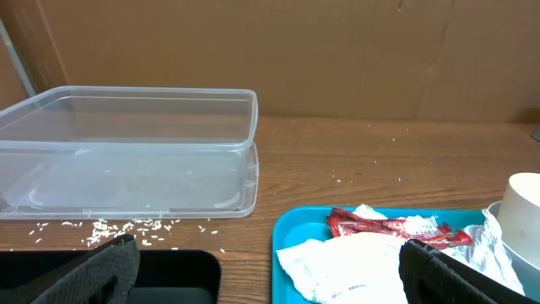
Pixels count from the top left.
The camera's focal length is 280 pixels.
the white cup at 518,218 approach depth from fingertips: 5.0 inches
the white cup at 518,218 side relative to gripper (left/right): right
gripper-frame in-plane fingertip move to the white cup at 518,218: right by 8.9 inches, down by 3.6 inches
